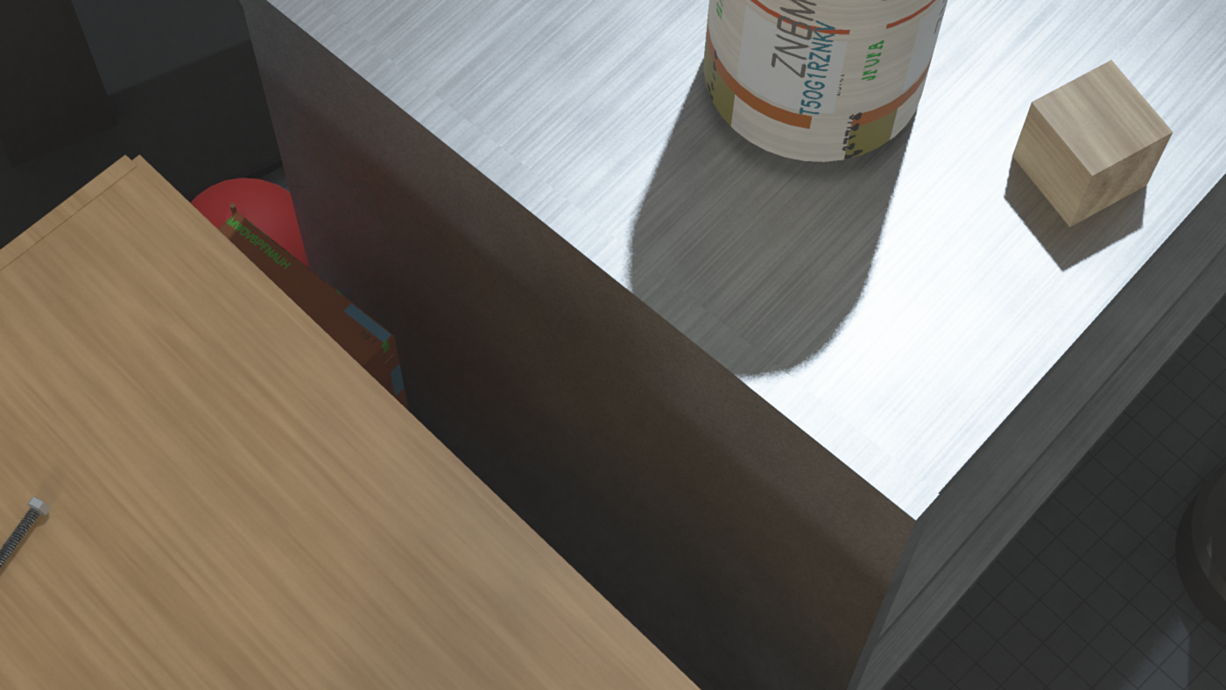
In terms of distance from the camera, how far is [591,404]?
0.726 m

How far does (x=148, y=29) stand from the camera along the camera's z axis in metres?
1.013

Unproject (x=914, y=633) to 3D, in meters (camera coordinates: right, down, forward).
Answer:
(0.133, 0.127, 0.872)

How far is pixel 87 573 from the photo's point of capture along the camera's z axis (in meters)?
0.602

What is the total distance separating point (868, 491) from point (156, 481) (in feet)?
0.721

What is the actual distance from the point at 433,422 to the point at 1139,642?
1.085 feet

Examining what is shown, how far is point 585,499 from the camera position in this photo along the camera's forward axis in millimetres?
813

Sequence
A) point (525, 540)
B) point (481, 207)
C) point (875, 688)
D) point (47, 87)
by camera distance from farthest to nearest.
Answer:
point (47, 87), point (875, 688), point (481, 207), point (525, 540)

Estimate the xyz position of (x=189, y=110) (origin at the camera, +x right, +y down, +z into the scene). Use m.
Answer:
(-0.212, -0.117, 0.991)

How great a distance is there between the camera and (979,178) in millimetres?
646

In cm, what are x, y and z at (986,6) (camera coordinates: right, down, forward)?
(12.8, -11.6, 67.7)

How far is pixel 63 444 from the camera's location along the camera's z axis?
62.1 centimetres

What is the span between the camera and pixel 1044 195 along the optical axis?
64.4 centimetres

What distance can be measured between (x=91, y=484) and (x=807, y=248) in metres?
0.237

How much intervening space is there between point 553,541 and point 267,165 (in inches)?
9.60

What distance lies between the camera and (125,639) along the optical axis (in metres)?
0.593

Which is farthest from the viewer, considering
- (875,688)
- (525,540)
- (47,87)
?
(47,87)

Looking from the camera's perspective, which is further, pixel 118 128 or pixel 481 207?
pixel 118 128

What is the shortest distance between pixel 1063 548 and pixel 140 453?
457 mm

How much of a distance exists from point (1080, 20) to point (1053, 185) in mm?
74

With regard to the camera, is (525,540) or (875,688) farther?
(875,688)

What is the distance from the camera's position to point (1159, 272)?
79.3 centimetres

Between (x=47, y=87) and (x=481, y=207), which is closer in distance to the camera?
(x=481, y=207)
